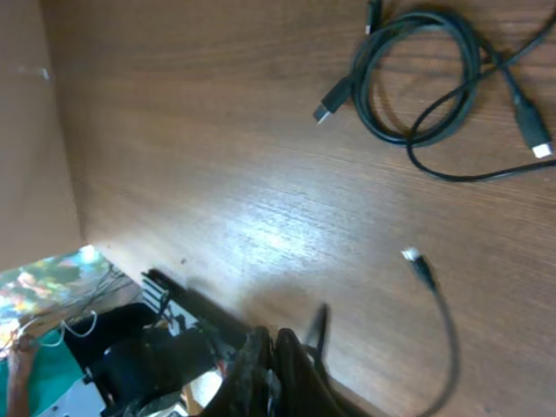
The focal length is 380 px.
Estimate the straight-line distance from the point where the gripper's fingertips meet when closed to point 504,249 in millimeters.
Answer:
214

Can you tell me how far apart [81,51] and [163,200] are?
0.322 metres

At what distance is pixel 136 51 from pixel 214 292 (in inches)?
13.86

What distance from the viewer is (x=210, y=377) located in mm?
486

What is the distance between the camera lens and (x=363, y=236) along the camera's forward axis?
0.325 metres

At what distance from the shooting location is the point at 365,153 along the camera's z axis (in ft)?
0.994

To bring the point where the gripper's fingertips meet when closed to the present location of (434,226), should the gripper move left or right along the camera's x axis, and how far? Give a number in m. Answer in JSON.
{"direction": "right", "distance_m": 0.116}

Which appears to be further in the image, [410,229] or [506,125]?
[410,229]

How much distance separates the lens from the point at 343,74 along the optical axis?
0.299m

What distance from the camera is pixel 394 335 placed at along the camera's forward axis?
326mm

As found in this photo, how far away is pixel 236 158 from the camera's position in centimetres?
41.8

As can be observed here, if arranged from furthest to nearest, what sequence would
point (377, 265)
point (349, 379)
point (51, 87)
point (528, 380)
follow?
point (51, 87)
point (349, 379)
point (377, 265)
point (528, 380)

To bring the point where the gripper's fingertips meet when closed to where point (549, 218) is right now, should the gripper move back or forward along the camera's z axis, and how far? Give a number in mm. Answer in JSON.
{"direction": "forward", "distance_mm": 130}

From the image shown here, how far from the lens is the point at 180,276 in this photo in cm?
59.0

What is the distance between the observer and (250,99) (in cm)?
38.0

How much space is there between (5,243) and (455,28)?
91.3 centimetres

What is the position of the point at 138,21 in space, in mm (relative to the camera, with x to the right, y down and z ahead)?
(-185, -248, 494)

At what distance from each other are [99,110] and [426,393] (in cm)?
64.7

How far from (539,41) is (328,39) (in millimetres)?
147

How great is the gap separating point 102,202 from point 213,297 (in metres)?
0.372

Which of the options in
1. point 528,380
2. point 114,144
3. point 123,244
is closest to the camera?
point 528,380

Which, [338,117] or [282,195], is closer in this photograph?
[338,117]

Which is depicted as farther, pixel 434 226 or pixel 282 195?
pixel 282 195

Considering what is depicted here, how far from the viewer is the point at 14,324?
225.7 cm

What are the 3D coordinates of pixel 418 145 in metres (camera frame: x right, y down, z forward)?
(0.100, -0.045, 0.266)

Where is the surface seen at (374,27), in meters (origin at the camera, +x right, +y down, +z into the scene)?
(0.070, -0.131, 0.270)

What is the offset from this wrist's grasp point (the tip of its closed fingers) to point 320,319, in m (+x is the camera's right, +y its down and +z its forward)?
(0.044, 0.079, 0.294)
